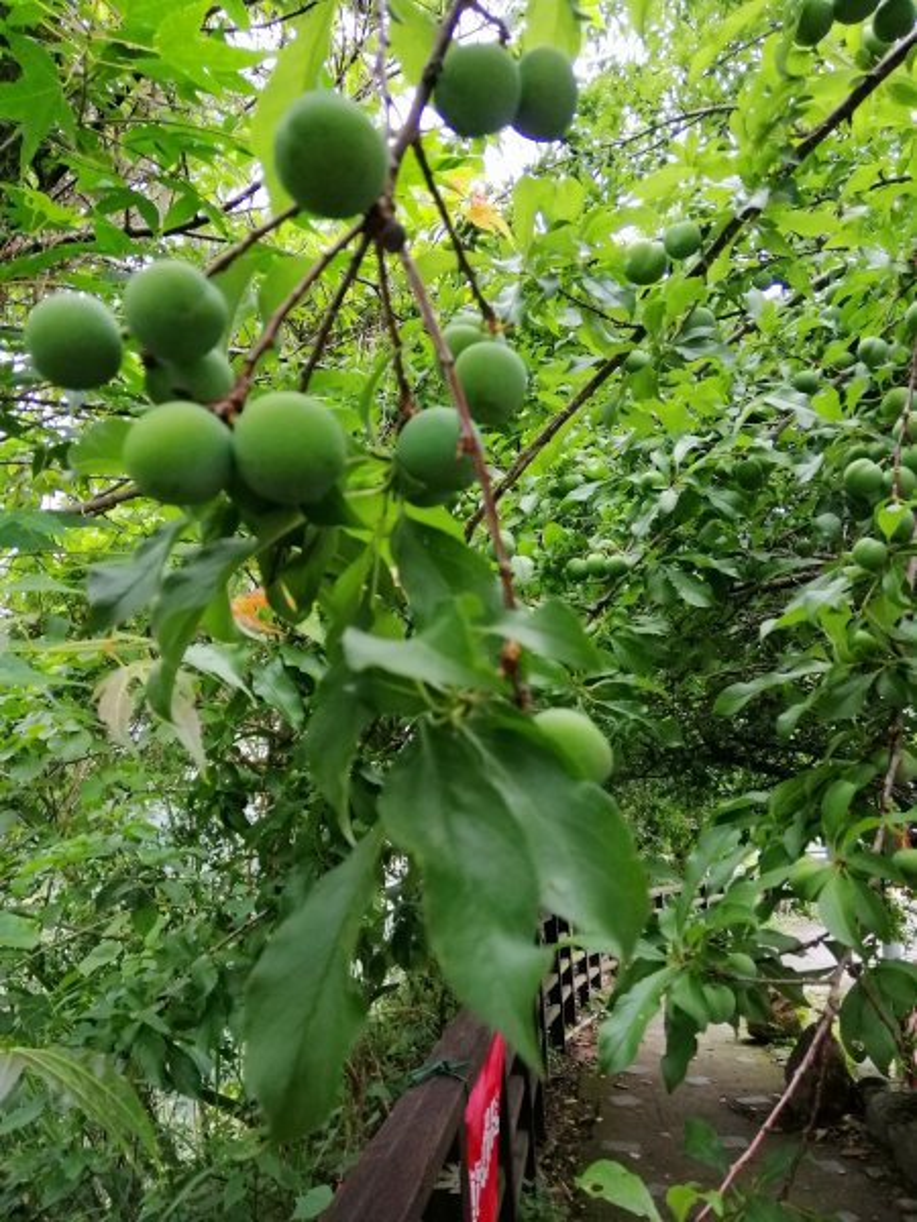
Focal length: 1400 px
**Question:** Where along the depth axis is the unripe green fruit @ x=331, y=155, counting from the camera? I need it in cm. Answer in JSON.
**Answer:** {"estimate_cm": 32.3}

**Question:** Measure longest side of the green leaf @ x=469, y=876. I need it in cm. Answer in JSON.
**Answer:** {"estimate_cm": 7.0}

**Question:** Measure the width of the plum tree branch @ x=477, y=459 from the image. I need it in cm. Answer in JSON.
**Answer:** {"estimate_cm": 0.3}

